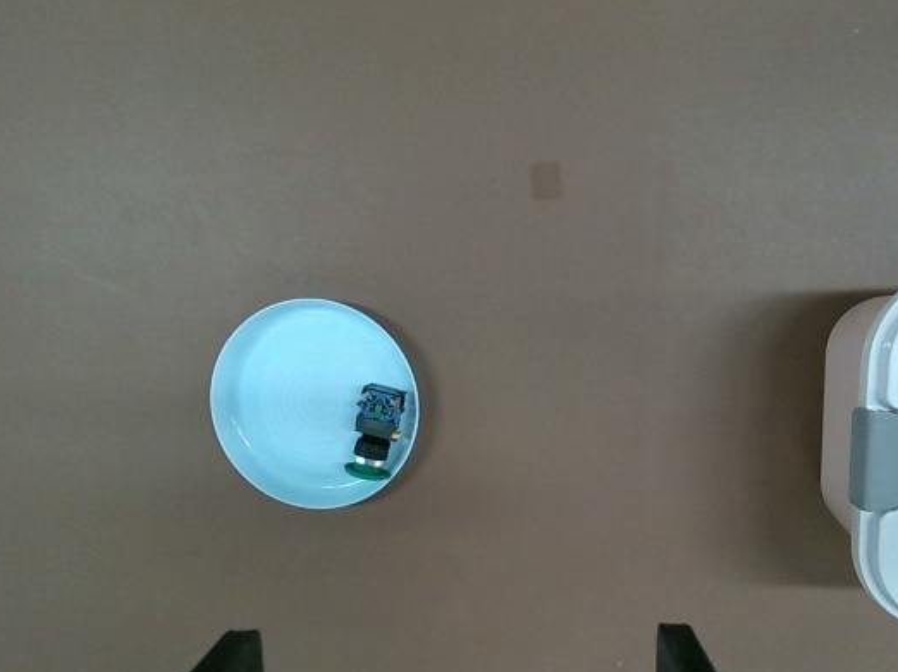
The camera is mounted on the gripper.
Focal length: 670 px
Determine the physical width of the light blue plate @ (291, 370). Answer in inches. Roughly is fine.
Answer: 7 inches.
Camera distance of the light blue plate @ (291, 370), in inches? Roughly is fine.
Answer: 23 inches.
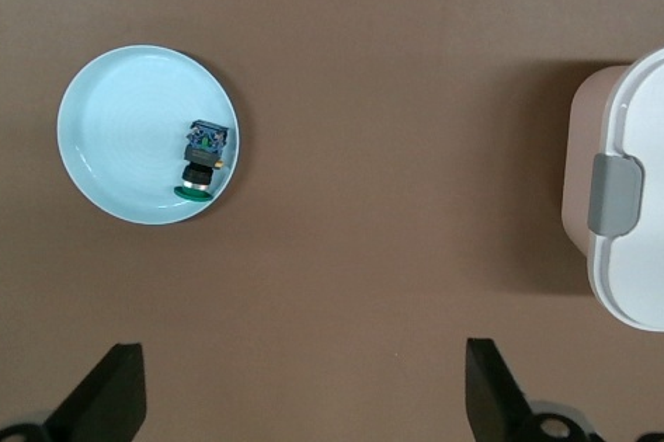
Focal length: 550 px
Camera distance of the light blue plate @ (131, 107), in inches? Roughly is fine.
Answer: 22 inches.
